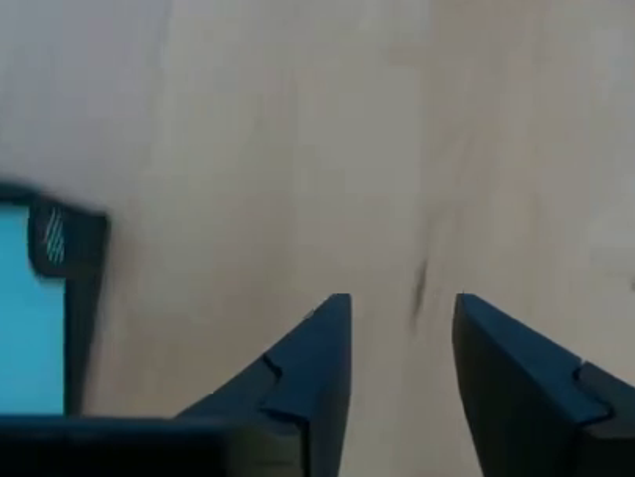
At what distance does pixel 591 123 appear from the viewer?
0.663 ft

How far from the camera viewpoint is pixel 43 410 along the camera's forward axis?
0.514 ft

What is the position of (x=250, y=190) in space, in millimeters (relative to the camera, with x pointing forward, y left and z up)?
(180, 23, 17)

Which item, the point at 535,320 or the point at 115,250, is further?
the point at 535,320

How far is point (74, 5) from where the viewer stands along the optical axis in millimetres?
176

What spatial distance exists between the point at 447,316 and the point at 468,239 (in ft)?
0.099

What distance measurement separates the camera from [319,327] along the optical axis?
0.282 feet

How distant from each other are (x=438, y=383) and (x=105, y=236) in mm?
127

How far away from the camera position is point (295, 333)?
0.084m

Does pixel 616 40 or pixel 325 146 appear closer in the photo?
pixel 325 146

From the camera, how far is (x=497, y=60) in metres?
0.198

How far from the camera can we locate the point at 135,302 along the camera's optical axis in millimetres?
171

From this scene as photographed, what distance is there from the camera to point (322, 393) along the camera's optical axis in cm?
7.0

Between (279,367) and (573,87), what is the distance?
189 millimetres

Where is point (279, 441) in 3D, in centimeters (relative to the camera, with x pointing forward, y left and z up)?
(5.2, 0.4, -2.1)

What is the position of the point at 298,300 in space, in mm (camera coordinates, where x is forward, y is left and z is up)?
(179, 6, -22)

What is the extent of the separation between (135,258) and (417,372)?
0.106 m

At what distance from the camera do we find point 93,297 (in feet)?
0.553

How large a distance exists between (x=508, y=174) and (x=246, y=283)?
109 mm

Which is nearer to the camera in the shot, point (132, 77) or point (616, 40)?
point (132, 77)

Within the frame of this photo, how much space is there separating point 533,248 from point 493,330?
125 millimetres
